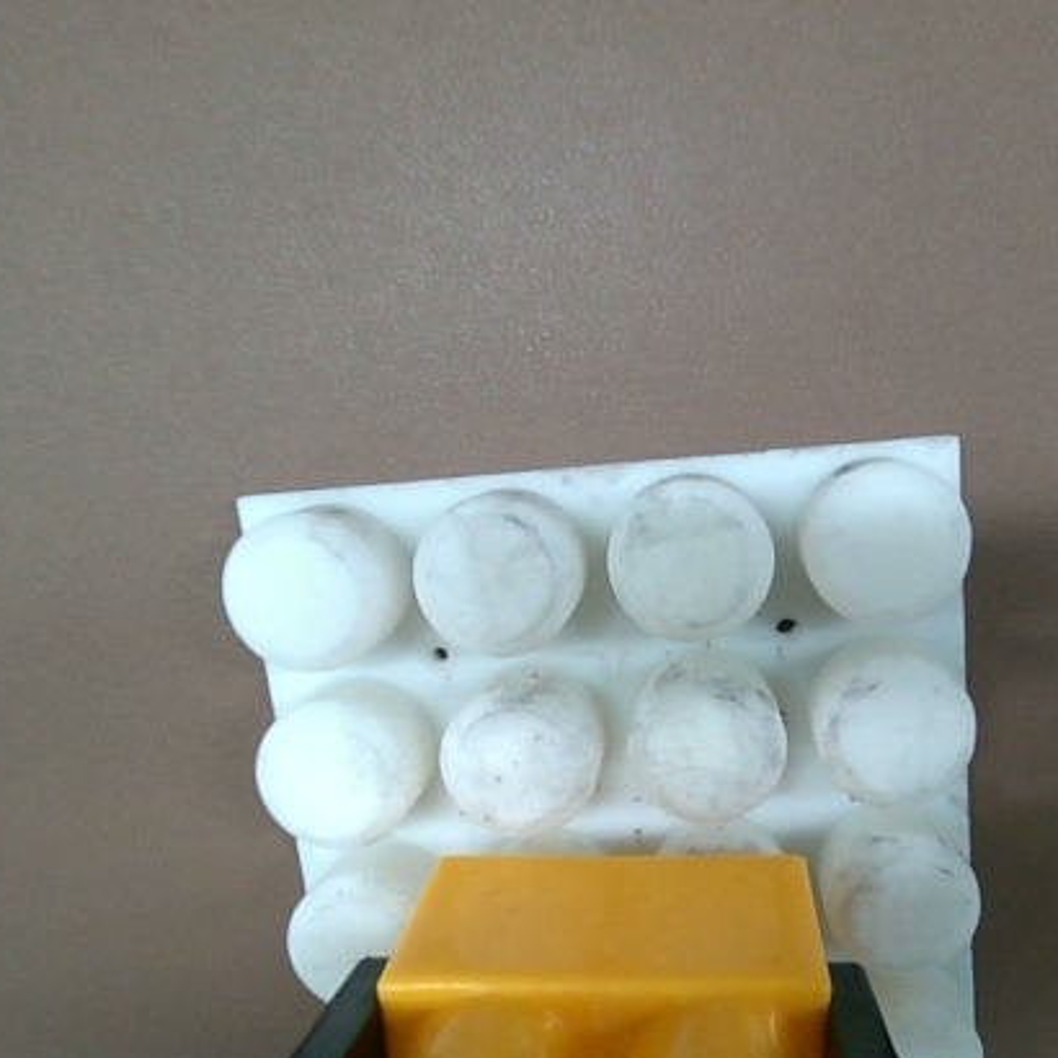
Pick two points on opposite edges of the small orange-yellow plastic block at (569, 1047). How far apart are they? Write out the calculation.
True span ≈ 6.0 cm
Edges: (388, 1047), (827, 1047)
Span in the image = 827 − 388 = 439 px
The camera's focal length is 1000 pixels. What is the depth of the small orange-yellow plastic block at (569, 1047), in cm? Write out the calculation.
Depth = focal length × true span ÷ span in the image = 1000 × 6.0 ÷ 439 = 13.7 cm
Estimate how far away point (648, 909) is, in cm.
15.2
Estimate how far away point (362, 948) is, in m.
0.178
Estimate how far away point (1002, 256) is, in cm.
17.3
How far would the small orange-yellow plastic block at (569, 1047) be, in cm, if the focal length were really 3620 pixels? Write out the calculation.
Depth = focal length × true span ÷ span in the image = 3620 × 6.0 ÷ 439 = 49.5 cm
